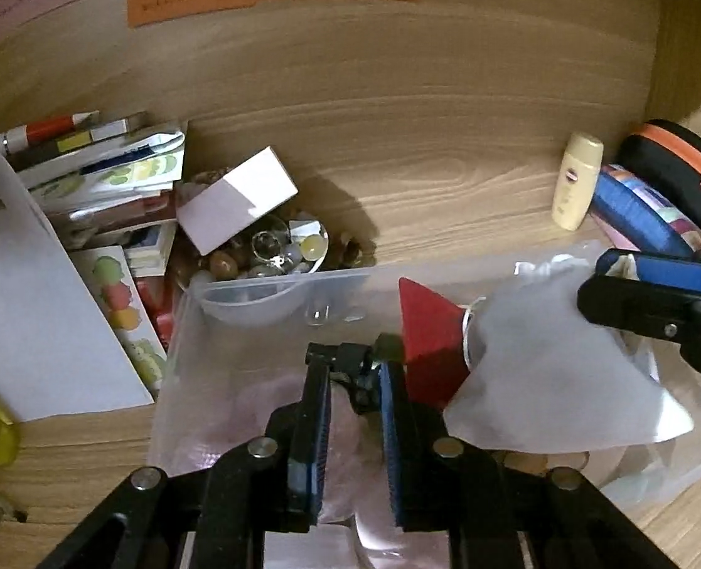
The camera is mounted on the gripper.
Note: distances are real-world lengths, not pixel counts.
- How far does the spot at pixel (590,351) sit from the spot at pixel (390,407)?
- 83 mm.
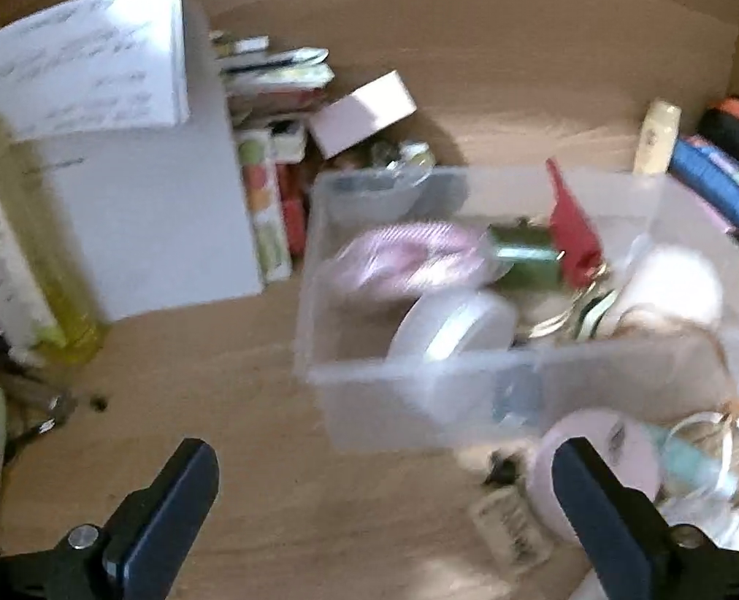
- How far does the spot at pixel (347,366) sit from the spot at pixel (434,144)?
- 294 mm.
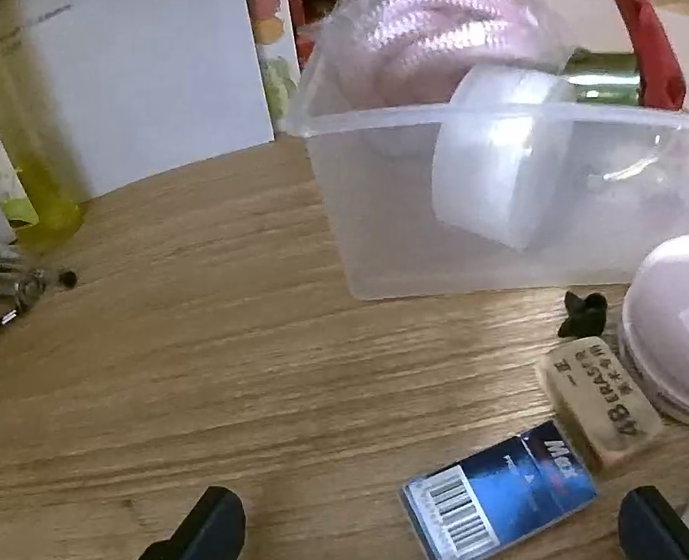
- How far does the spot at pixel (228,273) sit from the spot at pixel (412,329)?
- 81 mm.
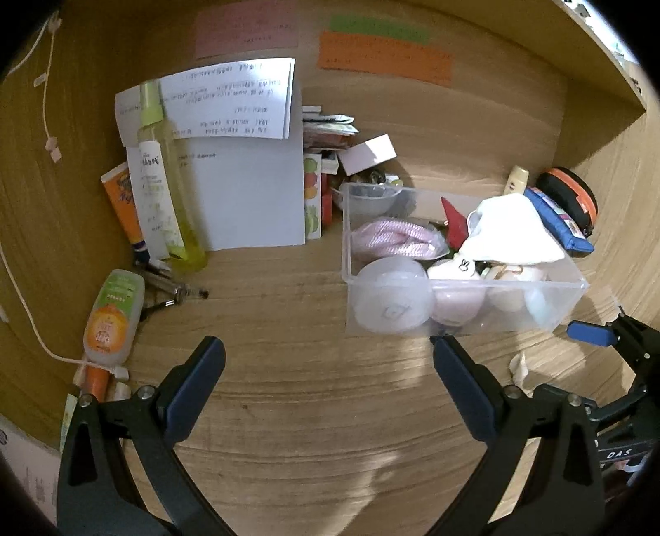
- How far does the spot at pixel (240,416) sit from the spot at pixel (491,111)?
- 545 mm.
